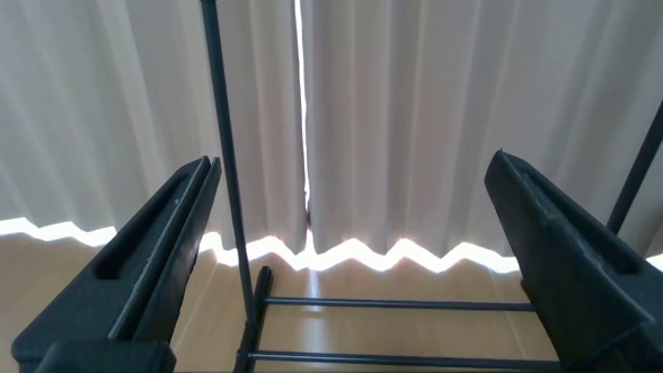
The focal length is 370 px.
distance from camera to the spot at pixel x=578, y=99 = 84.2 cm
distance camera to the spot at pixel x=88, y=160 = 107.6 cm
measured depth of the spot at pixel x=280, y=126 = 95.8 cm
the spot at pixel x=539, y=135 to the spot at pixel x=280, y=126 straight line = 64.4 cm
